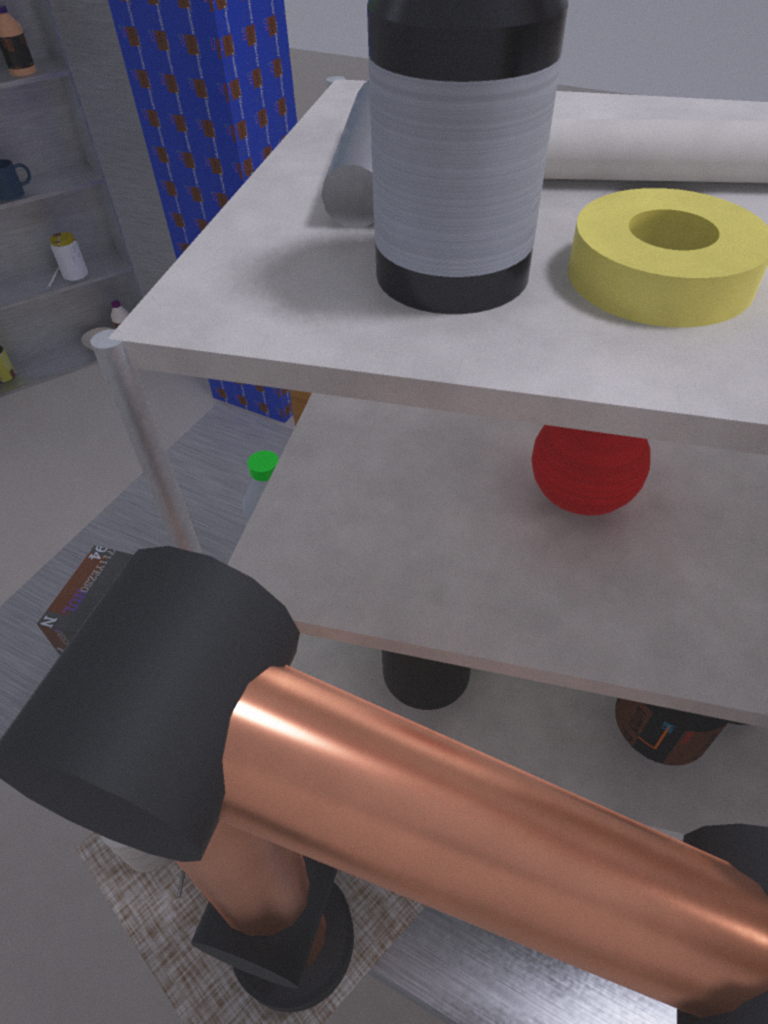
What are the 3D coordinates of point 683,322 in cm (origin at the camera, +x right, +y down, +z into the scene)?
(10.5, -6.7, 24.1)

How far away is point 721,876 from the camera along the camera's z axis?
0.853ft

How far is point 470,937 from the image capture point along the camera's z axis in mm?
565

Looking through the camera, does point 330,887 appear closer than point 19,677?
Yes

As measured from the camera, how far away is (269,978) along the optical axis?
1.457 feet

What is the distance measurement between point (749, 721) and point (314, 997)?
0.393 meters

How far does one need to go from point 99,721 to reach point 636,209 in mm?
260

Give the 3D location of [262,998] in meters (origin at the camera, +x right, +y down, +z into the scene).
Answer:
(-0.091, 0.363, 0.512)

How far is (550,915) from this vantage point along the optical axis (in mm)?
234

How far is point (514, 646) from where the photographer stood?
349mm

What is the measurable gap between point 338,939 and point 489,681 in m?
0.235

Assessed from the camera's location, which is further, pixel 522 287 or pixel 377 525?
pixel 377 525

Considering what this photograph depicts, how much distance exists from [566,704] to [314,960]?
27.6cm

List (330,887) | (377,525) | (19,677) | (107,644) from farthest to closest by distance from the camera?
(19,677), (330,887), (377,525), (107,644)

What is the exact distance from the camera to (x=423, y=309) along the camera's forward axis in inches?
9.96

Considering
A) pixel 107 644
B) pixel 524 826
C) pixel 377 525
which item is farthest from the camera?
pixel 377 525

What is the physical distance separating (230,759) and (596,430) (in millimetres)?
159

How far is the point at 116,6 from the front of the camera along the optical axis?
1.473m

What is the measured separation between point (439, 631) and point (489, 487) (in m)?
0.109

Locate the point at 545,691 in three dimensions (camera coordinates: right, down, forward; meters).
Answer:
(0.121, 0.134, 0.513)

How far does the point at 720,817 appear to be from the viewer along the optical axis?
0.451 metres

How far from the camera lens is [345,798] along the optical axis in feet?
0.736
